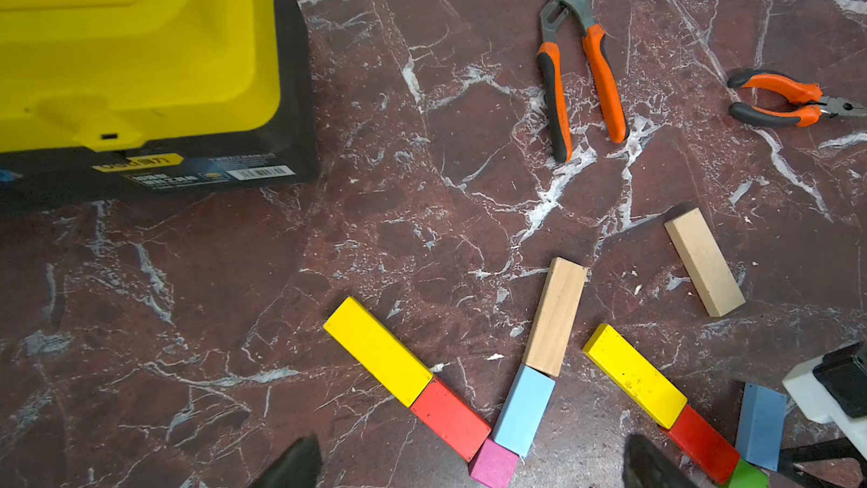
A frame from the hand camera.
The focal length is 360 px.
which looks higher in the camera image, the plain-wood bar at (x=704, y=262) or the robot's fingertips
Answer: The plain-wood bar at (x=704, y=262) is higher in the camera image.
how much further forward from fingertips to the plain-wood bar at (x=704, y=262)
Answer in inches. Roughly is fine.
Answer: Still 9 inches.
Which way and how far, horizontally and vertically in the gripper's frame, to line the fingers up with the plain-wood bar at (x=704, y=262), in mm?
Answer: Move the gripper 213 millimetres right and 73 millimetres down.
